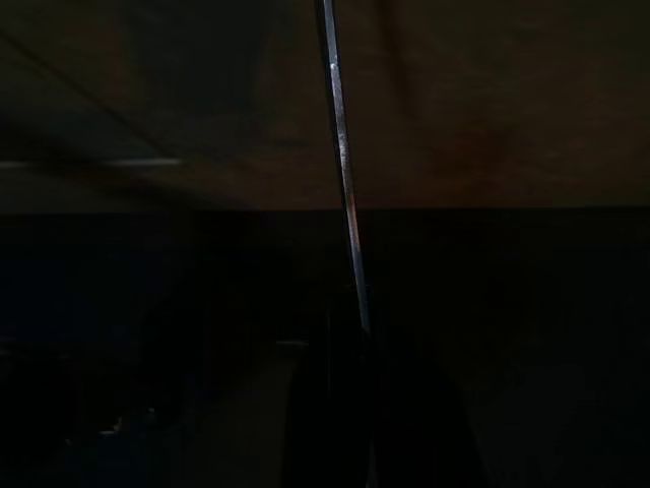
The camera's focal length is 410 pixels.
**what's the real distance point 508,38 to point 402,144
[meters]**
0.155 m

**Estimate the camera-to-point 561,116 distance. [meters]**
0.298 m

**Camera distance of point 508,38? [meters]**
0.209 m

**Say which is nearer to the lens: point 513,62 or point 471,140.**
point 513,62

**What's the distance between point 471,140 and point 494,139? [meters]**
0.018 m

